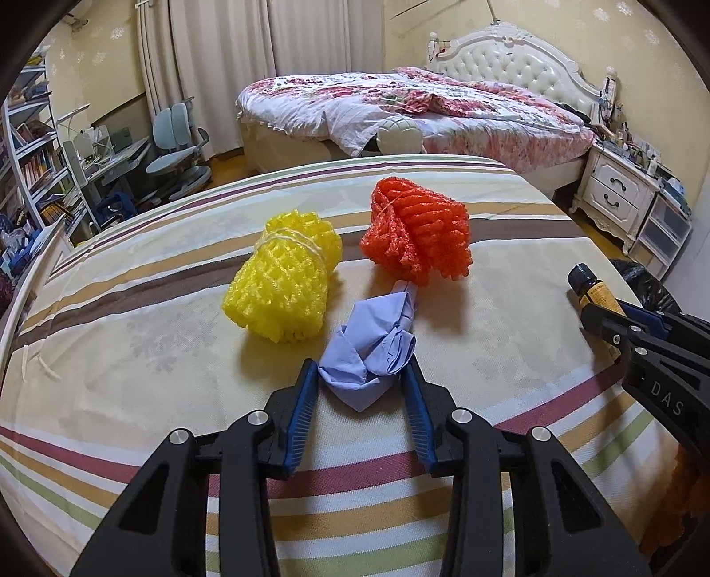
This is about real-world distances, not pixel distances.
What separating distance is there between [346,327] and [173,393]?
0.105 m

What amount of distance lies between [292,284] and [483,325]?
0.102m

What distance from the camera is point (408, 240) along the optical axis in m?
0.137

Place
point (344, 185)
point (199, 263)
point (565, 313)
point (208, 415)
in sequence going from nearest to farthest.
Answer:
point (208, 415) → point (565, 313) → point (199, 263) → point (344, 185)

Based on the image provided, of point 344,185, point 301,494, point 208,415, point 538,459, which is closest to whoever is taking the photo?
point 538,459

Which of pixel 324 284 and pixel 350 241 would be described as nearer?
pixel 324 284

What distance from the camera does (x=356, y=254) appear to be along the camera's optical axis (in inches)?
7.12

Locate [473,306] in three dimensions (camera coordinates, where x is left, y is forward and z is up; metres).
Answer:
(-0.066, 0.147, -0.005)

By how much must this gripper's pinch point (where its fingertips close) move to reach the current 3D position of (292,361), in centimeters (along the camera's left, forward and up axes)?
(3.3, 0.1, 0.4)

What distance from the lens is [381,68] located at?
2.219 m

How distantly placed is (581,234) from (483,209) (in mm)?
116

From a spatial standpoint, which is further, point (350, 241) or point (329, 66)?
point (329, 66)

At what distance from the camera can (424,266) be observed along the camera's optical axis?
0.137 m

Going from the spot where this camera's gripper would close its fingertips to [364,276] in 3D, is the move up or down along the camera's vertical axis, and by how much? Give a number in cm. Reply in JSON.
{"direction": "up", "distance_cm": 4.9}

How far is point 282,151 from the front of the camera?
109.3 centimetres

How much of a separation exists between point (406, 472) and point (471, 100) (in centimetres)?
101.7

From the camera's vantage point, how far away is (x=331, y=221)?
0.691 feet

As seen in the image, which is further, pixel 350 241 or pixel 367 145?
pixel 367 145

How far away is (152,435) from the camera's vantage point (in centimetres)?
10.0

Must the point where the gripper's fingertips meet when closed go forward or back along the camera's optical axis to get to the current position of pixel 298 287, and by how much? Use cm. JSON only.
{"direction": "back", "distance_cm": 2.0}

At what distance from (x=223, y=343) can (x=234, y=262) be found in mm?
71

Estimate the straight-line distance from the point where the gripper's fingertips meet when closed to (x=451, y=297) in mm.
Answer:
69

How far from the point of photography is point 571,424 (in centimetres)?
9.4

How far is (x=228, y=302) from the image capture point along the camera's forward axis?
115mm

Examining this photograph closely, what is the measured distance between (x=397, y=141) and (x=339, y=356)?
461 millimetres

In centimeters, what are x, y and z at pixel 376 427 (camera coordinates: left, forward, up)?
(-0.8, 10.8, -5.5)

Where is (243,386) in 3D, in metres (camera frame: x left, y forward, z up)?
(0.057, 0.123, -0.044)
